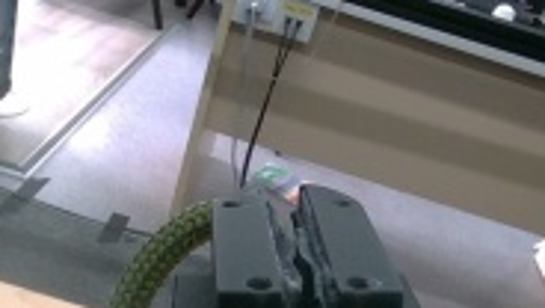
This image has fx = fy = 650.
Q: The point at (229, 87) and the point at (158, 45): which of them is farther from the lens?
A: The point at (158, 45).
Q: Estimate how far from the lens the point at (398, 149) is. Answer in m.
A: 1.45 m.
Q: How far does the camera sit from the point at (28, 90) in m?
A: 2.10 m.
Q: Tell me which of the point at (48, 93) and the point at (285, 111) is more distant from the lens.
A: The point at (48, 93).
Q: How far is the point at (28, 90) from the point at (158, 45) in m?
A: 0.84 m.
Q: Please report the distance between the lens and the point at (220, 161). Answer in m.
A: 1.87 m.
